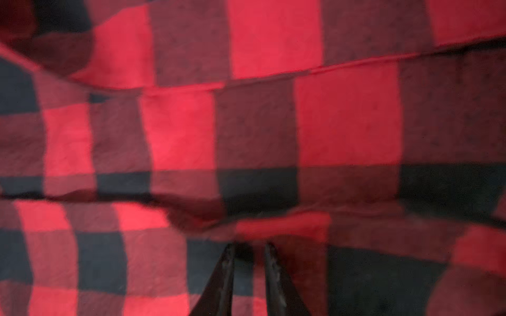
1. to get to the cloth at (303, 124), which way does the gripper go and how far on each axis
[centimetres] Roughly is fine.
3 centimetres to the right, then 6 centimetres up, then 2 centimetres forward
